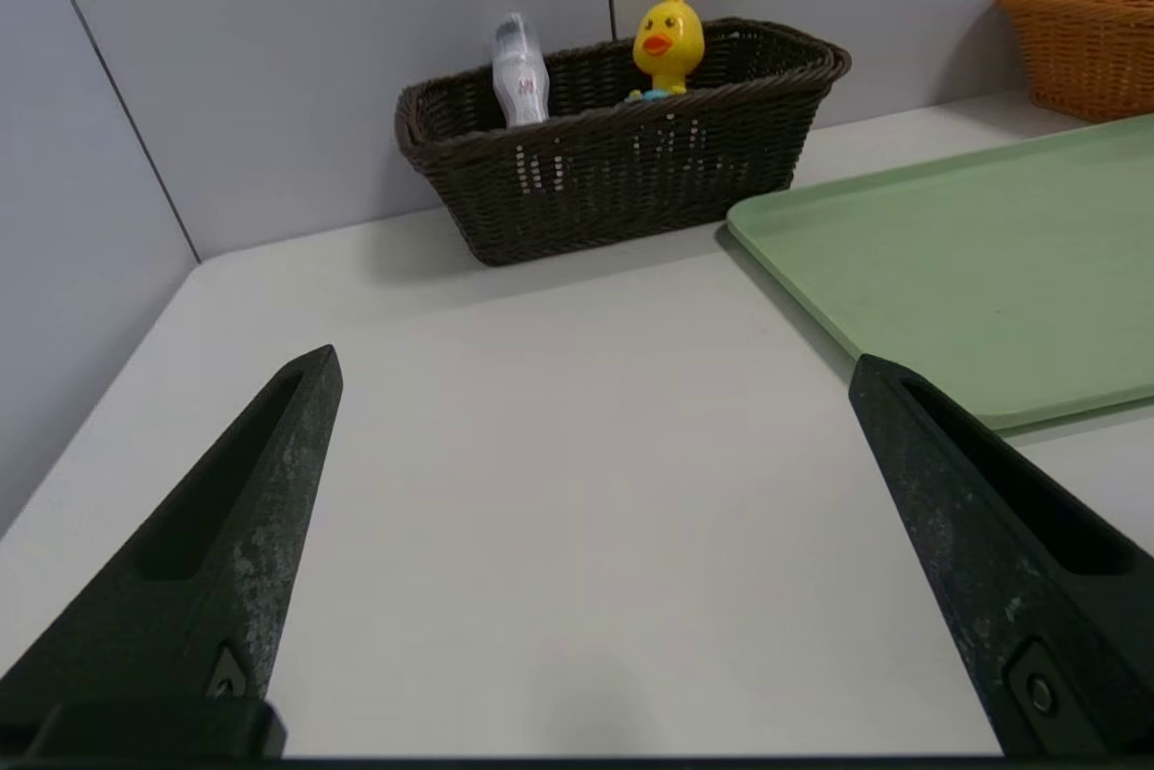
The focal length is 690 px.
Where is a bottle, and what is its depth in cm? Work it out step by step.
Pixel: (520, 67)
Edges: (493, 72), (544, 65)
Apparent span = √((544 − 493)² + (72 − 65)²) = 51 px
Physical span ≈ 4.0 cm
Depth = focal length × physical span / apparent span = 690 × 4.0 / 51 = 54.1 cm
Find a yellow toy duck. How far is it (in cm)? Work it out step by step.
Pixel: (667, 46)
Edges: (634, 48), (702, 56)
Apparent span = √((702 − 634)² + (56 − 48)²) = 68 px
Physical span ≈ 5.2 cm
Depth = focal length × physical span / apparent span = 690 × 5.2 / 68 = 52.8 cm
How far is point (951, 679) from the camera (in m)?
0.20
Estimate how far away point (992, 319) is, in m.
0.34
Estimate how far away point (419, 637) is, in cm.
24.7
